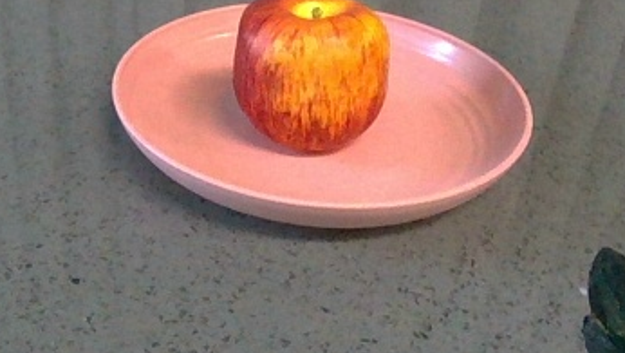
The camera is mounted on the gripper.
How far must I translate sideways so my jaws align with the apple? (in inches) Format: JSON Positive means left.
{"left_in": -1.3}

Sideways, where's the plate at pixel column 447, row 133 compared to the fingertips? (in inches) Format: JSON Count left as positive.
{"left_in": -4.2}

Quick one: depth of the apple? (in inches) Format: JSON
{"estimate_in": 11.7}

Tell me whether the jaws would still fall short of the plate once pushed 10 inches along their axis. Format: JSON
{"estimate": false}

